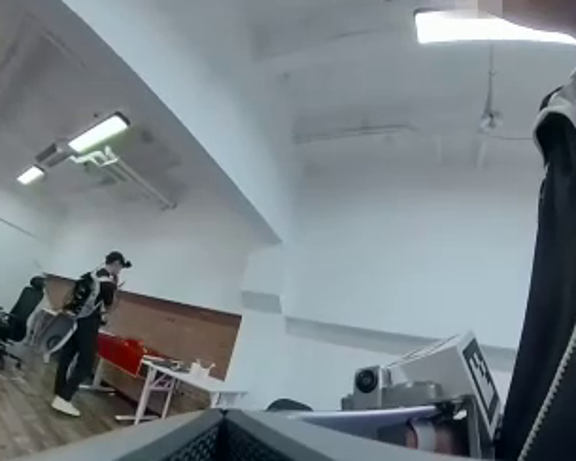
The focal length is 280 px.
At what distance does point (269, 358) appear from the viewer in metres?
2.366

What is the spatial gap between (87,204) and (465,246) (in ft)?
19.899

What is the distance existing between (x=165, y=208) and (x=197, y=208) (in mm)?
626

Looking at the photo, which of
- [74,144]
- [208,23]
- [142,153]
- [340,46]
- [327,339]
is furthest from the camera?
[142,153]

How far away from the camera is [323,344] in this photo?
2362mm

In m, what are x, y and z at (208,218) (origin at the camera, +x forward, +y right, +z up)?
(3.553, -1.002, 0.174)

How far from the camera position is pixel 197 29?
1626 millimetres

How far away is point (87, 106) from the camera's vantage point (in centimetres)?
295.6

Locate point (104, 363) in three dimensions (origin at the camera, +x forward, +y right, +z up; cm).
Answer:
(305.3, -245.3, -180.1)

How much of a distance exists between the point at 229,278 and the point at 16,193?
498.8 centimetres

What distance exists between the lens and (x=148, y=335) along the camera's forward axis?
3092 mm

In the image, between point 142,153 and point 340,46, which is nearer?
point 340,46

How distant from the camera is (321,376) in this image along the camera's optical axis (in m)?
2.226

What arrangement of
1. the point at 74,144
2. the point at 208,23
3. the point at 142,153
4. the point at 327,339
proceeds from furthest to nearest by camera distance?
the point at 142,153 > the point at 74,144 > the point at 327,339 > the point at 208,23

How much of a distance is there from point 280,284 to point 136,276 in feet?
7.443

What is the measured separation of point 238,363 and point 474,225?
239.5 cm

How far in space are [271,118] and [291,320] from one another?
1810 mm

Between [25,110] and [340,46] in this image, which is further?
[25,110]

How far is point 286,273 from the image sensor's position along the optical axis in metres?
2.574

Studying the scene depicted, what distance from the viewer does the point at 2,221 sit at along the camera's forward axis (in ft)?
12.476

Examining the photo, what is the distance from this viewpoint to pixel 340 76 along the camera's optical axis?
2364mm

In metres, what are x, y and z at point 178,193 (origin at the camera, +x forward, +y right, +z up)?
(3.978, -1.579, 0.577)

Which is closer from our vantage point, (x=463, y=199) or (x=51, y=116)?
(x=463, y=199)
